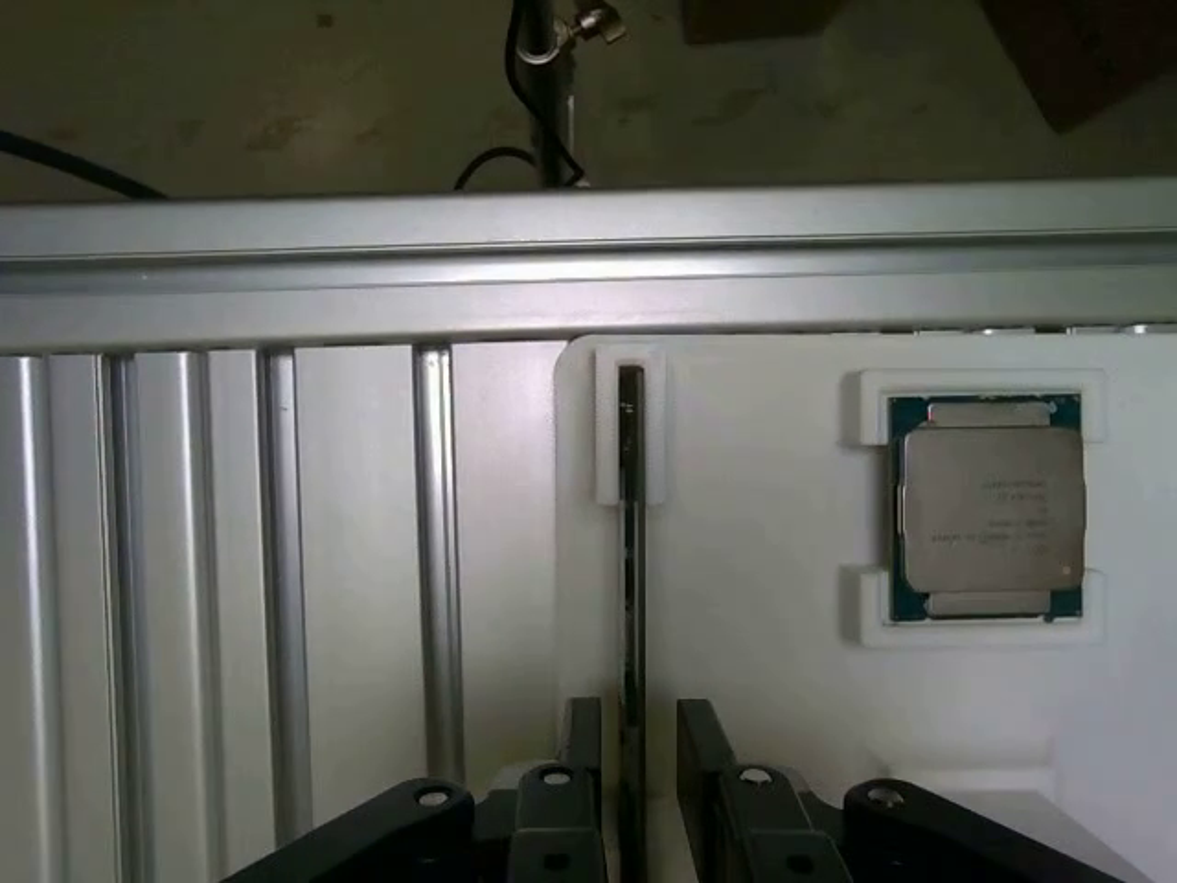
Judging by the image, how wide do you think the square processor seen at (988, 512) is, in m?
approximately 0.044 m
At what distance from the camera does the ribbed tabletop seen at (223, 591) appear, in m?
approximately 0.184 m
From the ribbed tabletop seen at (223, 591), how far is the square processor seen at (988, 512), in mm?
approximately 187 mm
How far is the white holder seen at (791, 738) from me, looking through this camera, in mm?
approximately 176 mm
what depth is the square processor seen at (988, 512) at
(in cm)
approximately 16.4 cm
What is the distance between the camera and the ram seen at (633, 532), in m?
approximately 0.161 m
